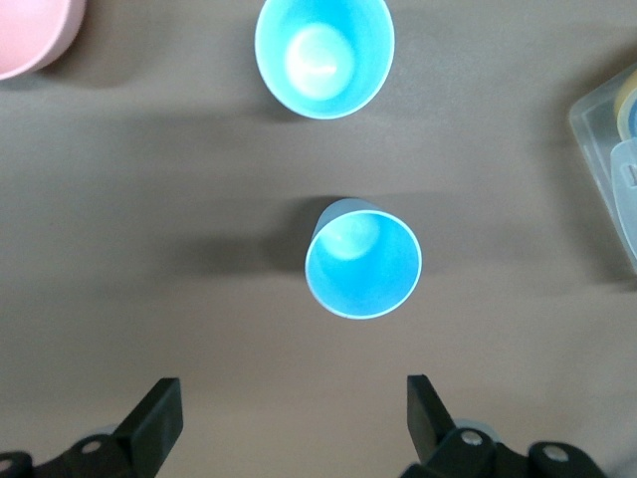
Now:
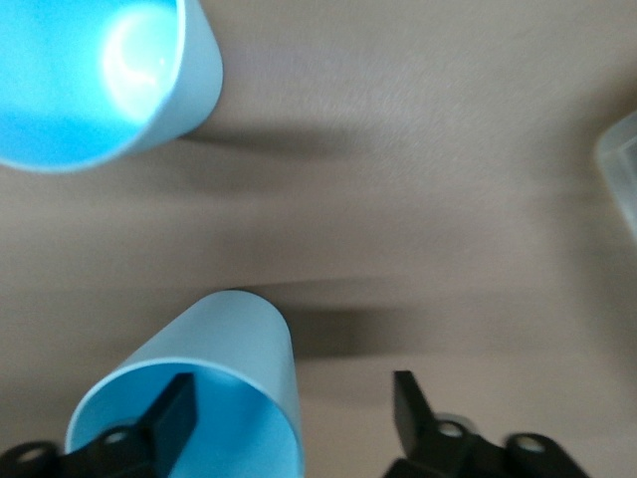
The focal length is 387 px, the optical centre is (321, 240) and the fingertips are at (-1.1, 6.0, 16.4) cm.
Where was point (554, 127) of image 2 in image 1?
[545, 100]
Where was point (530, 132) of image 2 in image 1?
[531, 103]
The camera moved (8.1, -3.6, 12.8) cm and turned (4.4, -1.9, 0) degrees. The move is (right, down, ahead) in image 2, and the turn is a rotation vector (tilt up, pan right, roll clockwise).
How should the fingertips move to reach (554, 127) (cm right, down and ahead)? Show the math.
In image 1: (545, 100)
Lens distortion: small
Without the rotation = (545, 100) rotated by (-4.4, 1.9, 0) degrees = (557, 130)
Parallax in x = 557 - 554 = 3 px, too small to triangulate
Depth ≈ 18.2 cm
Right of the camera ≈ 11.2 cm
Down from the camera ≈ -5.4 cm
Offset = (right, down, depth) - fingertips = (11.2, -5.4, 18.2) - (-1.1, 6.0, 16.4) = (12.3, -11.4, 1.8) cm
Between the fingers? no
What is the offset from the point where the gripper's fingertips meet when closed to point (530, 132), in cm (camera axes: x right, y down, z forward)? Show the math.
In image 1: (531, 103)
Lens distortion: small, but the shift is too small to rely on once the turn is undone
Depth ≈ 18.3 cm
Right of the camera = (x - centre x) * depth / focal length = (530 - 321) * 18.3 / 387 = 9.9 cm
Down from the camera = (y - centre y) * depth / focal length = (132 - 240) * 18.3 / 387 = -5.1 cm
Offset = (right, down, depth) - fingertips = (9.9, -5.1, 18.3) - (-1.1, 6.0, 16.4) = (11.0, -11.1, 1.9) cm
Between the fingers? no
